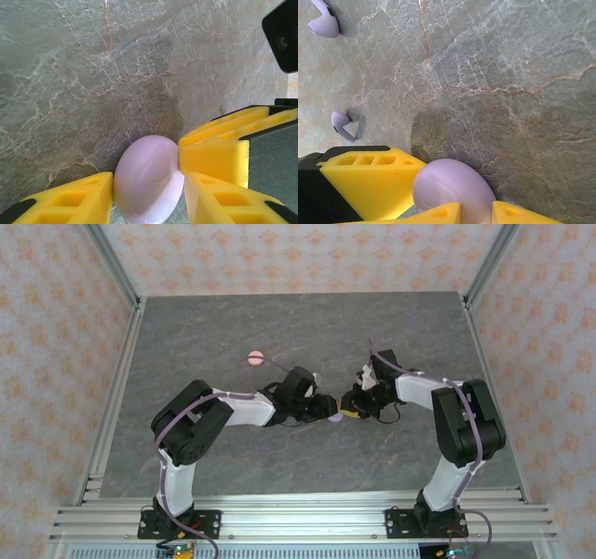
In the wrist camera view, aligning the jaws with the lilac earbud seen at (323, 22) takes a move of 9.9 centimeters to the left and 7.3 centimeters up.
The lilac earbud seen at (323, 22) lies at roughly 13.9 centimeters from the camera.
